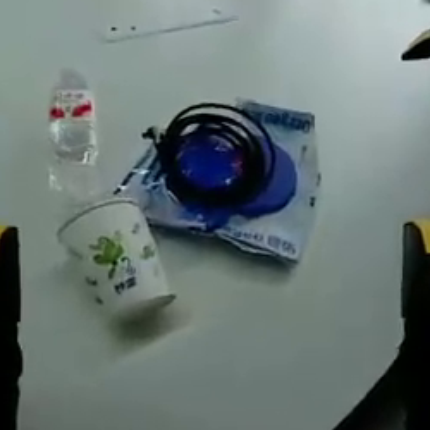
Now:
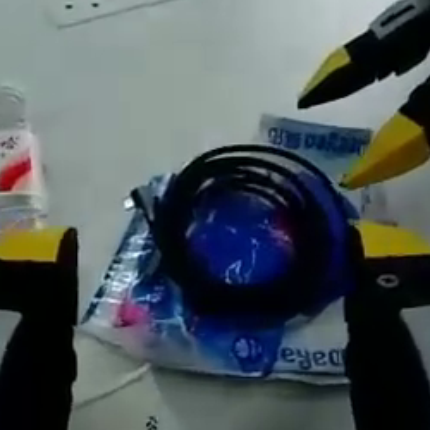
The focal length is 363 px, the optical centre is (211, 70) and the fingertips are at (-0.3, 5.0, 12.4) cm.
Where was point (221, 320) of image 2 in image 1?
[190, 203]
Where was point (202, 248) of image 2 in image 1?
[185, 164]
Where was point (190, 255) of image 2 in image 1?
[177, 167]
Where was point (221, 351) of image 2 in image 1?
[187, 217]
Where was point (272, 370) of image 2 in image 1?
[215, 231]
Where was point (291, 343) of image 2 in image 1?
[233, 226]
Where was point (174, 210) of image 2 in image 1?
[171, 142]
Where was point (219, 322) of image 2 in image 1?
[189, 204]
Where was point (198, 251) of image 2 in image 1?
[183, 166]
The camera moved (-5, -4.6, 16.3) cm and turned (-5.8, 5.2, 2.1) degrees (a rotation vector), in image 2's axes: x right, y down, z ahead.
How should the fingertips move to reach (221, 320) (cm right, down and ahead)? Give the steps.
Match in image 1: (190, 203)
Lens distortion: too large to triangulate
Estimated depth: about 16.6 cm
Right of the camera: about 0.5 cm
Down from the camera: about 13.8 cm
Offset = (right, down, depth) - fingertips = (0.5, 13.8, 16.6) - (-0.3, 5.0, 12.4) = (0.8, 8.8, 4.2) cm
Would the fingertips close on that exact spot? no
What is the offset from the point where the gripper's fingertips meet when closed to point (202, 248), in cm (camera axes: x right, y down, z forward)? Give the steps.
Match in image 1: (185, 164)
Lens distortion: too large to triangulate
Estimated depth: about 20.0 cm
Right of the camera: about -0.6 cm
Down from the camera: about 10.7 cm
Offset = (right, down, depth) - fingertips = (-0.6, 10.7, 20.0) - (-0.3, 5.0, 12.4) = (-0.3, 5.7, 7.6) cm
Would the fingertips close on that exact spot? no
